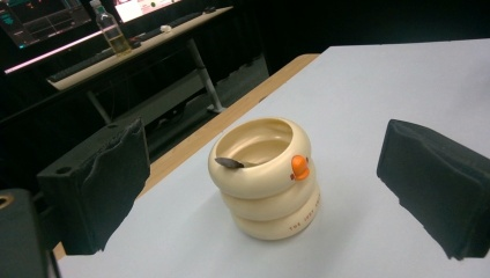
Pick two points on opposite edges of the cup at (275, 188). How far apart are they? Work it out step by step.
True size ≈ 12.7 cm
Endpoints: (243, 124), (297, 233)
Apparent size = √((297 - 243)² + (233 - 124)²) = 122 px
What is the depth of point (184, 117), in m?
2.178
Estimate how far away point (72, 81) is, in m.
1.013
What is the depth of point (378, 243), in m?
0.228
